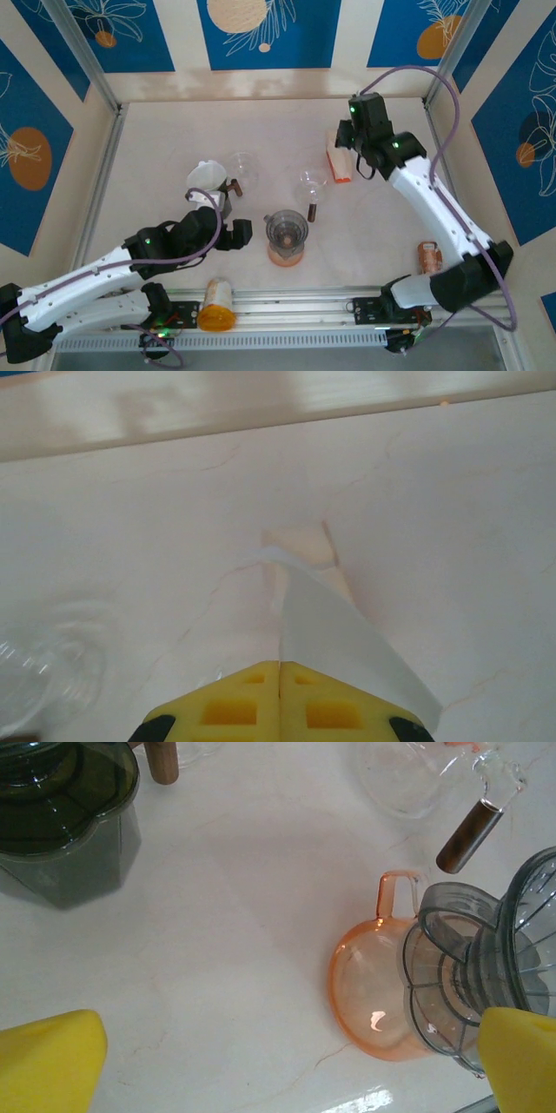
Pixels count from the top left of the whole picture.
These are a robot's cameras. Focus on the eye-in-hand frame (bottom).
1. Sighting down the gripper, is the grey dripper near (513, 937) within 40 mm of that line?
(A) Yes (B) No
B
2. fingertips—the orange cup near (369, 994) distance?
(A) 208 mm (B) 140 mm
A
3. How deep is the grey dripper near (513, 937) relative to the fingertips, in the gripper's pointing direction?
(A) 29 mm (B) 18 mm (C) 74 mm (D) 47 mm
D
